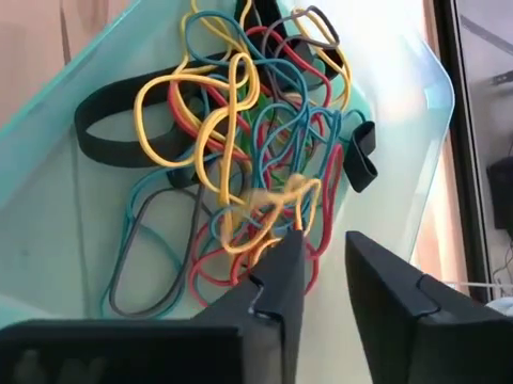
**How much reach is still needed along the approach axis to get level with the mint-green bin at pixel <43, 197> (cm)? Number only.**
4.3

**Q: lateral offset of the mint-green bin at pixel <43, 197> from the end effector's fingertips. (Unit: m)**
left 0.122

